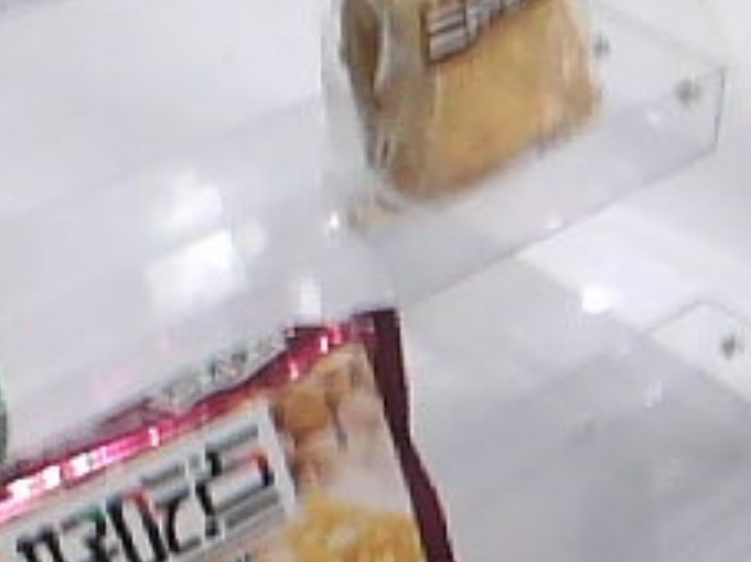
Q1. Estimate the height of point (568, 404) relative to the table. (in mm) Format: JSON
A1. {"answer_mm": 0}

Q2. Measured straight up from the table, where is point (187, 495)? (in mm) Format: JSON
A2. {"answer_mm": 112}

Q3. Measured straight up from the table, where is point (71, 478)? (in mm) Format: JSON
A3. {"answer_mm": 126}

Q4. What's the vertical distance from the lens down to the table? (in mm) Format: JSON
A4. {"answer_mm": 391}

